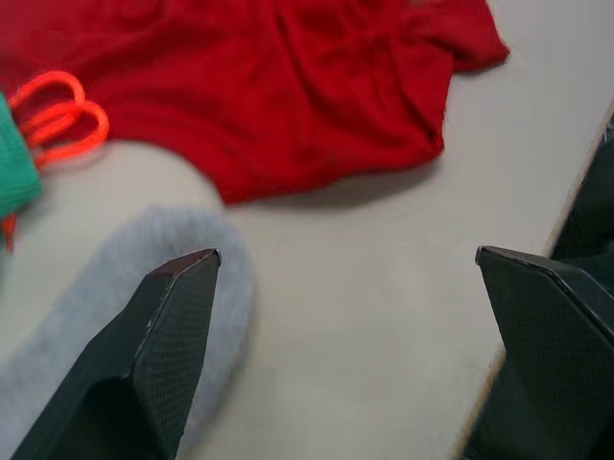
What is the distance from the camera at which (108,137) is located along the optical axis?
216 mm

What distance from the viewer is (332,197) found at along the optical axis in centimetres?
18.0

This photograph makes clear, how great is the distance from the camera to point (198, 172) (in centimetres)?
20.0

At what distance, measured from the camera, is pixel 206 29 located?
10.16 inches

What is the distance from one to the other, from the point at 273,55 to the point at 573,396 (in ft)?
0.770

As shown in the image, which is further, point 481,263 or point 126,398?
point 481,263

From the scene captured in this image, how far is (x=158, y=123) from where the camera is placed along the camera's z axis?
0.716 ft

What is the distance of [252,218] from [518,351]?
0.405ft

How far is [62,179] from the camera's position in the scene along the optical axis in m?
0.204

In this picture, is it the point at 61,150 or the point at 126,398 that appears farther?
the point at 61,150

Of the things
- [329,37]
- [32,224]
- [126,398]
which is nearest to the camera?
[126,398]

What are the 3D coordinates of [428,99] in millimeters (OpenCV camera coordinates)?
(64, -69, 200)

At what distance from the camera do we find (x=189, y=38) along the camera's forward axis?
0.836ft

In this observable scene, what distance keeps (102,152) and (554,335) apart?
22.6 centimetres

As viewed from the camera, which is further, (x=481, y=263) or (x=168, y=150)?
(x=168, y=150)

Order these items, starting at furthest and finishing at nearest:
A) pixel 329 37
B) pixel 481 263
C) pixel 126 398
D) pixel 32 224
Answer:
pixel 329 37 > pixel 32 224 > pixel 481 263 > pixel 126 398

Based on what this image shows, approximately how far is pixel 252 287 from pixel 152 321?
8.0 centimetres

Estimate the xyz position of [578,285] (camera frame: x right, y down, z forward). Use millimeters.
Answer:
(48, 10, 67)

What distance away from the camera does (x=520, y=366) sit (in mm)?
79

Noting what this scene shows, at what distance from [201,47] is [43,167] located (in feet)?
0.407

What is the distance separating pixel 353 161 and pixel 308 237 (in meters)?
0.042

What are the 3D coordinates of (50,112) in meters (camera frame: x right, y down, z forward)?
(-0.151, -0.069, 0.219)

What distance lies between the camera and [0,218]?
0.171 meters
